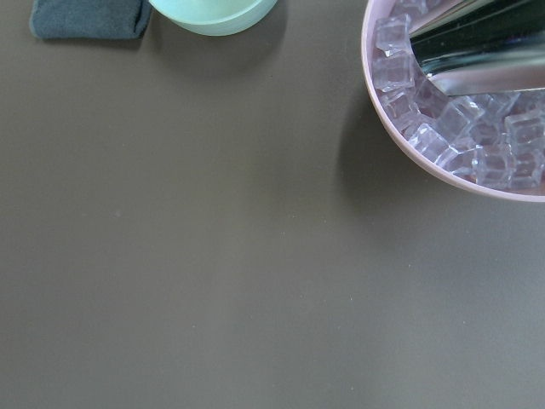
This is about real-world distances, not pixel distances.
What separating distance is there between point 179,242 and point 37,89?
0.225 metres

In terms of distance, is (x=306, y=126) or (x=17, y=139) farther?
(x=17, y=139)

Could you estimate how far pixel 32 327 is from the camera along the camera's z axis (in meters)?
0.372

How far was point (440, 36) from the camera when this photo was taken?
0.247 m

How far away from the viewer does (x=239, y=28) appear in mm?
345

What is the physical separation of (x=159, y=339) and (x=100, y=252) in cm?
9.8

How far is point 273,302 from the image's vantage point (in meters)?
0.333

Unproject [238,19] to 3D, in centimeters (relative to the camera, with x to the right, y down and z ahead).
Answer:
(-2.8, -15.1, 32.3)

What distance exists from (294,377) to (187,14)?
1.094ft

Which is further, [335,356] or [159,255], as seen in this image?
[159,255]

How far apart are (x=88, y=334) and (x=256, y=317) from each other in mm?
159

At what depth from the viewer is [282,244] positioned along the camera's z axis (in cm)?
33.8

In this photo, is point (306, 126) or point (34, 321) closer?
point (306, 126)

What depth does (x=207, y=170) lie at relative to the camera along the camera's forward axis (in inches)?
14.14

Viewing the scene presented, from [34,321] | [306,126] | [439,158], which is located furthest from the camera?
[34,321]

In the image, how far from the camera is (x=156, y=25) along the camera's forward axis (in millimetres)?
388

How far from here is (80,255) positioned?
0.372 m

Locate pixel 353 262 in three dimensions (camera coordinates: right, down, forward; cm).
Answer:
(6.6, 4.9, 32.5)

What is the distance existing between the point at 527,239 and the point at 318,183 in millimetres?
168

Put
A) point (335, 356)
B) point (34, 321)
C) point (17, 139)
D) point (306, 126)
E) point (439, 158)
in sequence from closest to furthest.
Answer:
point (439, 158)
point (335, 356)
point (306, 126)
point (34, 321)
point (17, 139)

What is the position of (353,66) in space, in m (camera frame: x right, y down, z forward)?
(0.070, -0.120, 0.346)

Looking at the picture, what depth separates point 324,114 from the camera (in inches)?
13.60

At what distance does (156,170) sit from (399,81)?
0.226m
